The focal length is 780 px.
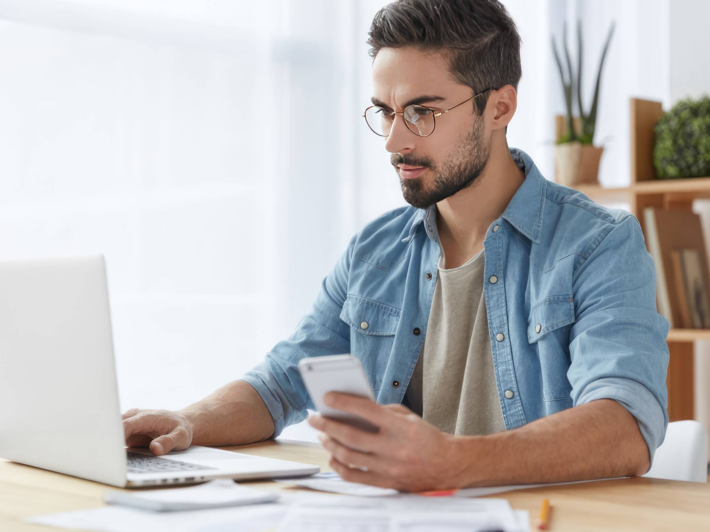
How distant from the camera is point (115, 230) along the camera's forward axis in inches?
90.6

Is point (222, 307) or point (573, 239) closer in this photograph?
point (573, 239)

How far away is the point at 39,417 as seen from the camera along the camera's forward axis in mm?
1065

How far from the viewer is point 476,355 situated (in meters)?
1.44

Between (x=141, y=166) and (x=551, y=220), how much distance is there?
54.9 inches

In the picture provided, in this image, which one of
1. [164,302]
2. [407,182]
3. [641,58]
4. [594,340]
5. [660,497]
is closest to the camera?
[660,497]

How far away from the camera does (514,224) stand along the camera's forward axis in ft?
4.70

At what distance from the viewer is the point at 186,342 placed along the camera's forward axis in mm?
2479

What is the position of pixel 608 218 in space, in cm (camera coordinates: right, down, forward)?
(44, -8, 136)

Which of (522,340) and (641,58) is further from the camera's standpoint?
(641,58)

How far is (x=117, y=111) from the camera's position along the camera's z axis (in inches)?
90.7

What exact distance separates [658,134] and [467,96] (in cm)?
128

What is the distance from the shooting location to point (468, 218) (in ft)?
5.20

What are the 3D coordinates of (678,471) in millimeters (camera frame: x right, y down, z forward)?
(523, 333, 1256)

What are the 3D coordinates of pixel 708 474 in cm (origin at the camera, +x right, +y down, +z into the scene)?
(109, 64, 240)

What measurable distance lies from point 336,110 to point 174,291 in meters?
0.95

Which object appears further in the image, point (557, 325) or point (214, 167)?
point (214, 167)

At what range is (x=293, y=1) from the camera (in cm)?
276

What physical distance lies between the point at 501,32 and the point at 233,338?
1.44 metres

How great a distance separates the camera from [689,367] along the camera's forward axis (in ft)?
8.65

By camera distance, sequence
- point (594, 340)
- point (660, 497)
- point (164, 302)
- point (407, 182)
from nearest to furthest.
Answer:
point (660, 497), point (594, 340), point (407, 182), point (164, 302)

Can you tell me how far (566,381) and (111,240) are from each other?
1.48m

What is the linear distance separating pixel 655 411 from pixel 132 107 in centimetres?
178
